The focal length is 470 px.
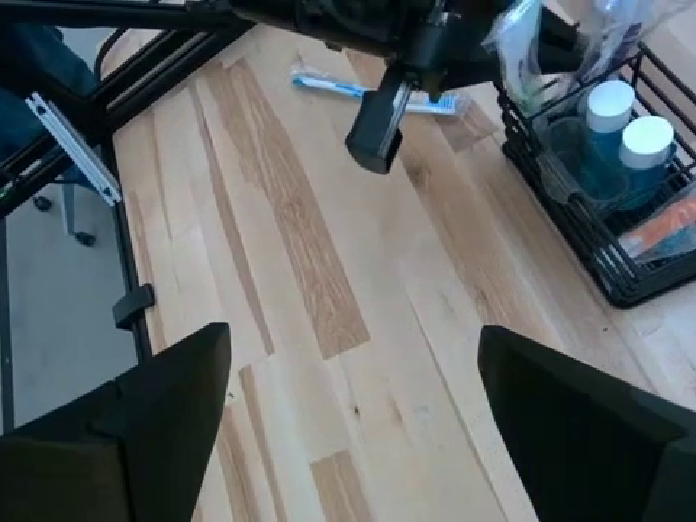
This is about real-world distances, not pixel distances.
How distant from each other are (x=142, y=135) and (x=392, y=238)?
373mm

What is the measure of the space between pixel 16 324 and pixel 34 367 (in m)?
0.241

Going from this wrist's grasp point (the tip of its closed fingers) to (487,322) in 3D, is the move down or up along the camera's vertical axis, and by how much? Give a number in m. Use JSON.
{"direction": "down", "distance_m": 0.028}

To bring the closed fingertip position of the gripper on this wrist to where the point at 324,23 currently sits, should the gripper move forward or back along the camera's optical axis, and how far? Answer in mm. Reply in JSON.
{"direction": "forward", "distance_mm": 156}

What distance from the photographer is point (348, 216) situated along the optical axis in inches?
17.19

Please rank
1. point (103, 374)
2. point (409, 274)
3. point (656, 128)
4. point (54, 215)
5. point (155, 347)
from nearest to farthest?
point (656, 128) < point (409, 274) < point (155, 347) < point (103, 374) < point (54, 215)

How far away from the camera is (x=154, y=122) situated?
0.581m

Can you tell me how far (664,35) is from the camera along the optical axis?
1.222 ft

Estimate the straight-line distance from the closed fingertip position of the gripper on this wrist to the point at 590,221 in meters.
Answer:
0.218

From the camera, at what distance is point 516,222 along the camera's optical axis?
0.378m

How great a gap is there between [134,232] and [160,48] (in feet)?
0.792

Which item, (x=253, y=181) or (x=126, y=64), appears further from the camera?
(x=126, y=64)

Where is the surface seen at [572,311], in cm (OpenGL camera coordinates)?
(15.8, -3.6, -34.6)

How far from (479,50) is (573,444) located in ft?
0.752

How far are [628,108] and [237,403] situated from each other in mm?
373

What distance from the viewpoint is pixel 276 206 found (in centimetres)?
47.2

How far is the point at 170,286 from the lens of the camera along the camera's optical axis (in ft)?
1.640

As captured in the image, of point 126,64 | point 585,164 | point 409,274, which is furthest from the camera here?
point 126,64

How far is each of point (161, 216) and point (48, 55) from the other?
0.776 feet

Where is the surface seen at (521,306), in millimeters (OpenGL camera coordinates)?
(128, -34, -360)

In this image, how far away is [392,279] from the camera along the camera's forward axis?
40.5 centimetres

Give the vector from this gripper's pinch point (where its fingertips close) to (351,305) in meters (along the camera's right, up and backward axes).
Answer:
(0.001, -0.020, -0.303)

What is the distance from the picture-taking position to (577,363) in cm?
8.7

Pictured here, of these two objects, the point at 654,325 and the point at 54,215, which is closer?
the point at 654,325

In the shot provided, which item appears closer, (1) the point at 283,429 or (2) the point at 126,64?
(1) the point at 283,429

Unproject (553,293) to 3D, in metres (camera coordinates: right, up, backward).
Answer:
(0.148, -0.024, -0.354)

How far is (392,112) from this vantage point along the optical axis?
0.250 meters
